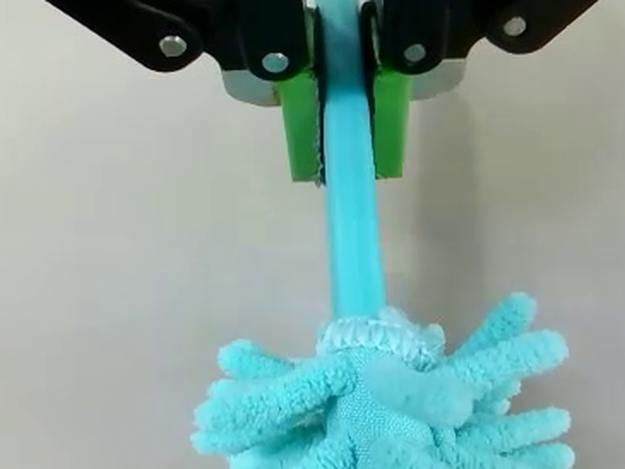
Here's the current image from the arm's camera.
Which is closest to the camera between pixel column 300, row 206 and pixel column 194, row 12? pixel column 194, row 12
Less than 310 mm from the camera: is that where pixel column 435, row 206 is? yes
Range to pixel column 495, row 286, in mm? 181 mm
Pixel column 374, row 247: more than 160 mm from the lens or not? no
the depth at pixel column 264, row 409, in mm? 104 mm
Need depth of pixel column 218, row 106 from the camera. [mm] 230 mm
